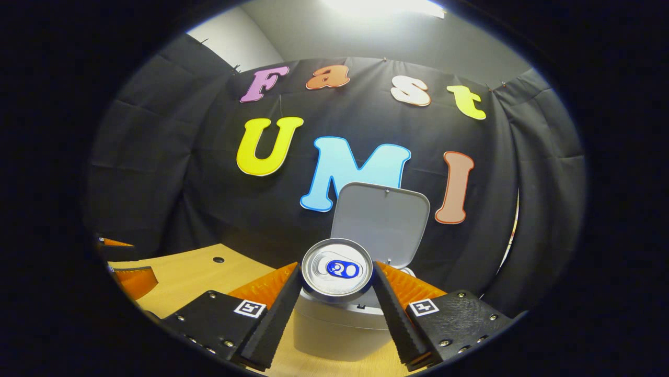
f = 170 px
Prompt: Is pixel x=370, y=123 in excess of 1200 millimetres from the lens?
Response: No

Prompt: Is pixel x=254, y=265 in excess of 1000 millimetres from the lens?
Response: No

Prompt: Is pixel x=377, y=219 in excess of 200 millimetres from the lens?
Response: Yes

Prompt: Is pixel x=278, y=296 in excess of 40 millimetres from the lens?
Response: Yes

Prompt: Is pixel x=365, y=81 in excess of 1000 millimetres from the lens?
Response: No

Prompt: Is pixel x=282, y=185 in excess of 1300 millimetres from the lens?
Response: No

